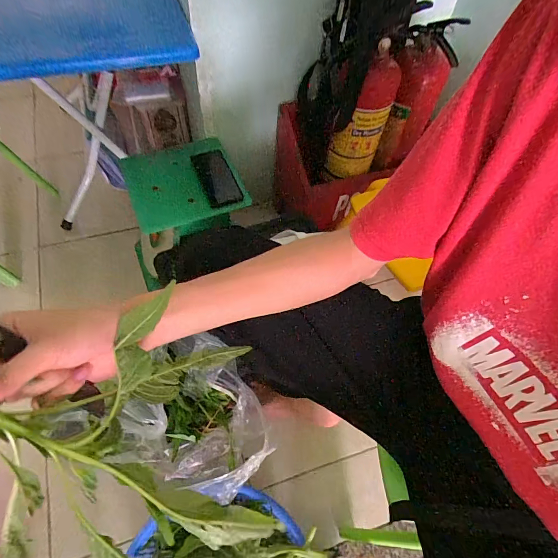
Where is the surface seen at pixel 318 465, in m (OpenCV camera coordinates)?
(0.087, 0.418, 0.730)

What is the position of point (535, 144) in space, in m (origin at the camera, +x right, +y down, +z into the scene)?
(0.163, -0.084, 0.235)

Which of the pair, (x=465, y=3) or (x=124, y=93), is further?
(x=124, y=93)

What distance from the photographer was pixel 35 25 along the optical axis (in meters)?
0.85

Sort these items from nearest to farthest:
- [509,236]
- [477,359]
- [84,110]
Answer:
[509,236] < [477,359] < [84,110]

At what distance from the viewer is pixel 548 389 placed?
1.021 feet

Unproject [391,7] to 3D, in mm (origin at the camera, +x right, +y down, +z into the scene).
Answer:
(226, -546, 764)

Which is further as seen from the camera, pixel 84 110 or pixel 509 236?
pixel 84 110

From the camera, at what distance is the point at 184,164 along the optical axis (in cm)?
79.9

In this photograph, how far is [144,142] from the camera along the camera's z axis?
1.31 m

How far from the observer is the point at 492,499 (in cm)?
38.2

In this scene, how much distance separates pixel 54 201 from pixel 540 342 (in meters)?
1.44

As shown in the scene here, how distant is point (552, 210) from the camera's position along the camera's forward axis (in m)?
0.25

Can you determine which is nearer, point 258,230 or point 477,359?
point 477,359

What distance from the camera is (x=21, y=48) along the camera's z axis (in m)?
0.89

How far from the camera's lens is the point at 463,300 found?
1.098ft

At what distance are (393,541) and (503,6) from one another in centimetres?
128.0

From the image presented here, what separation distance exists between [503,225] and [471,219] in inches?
0.98

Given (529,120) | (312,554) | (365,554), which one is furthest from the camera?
(365,554)

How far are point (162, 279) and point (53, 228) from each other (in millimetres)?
728

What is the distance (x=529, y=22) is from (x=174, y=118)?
1.19 m

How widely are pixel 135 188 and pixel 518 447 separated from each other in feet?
2.67

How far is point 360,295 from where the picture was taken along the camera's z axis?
19.72 inches
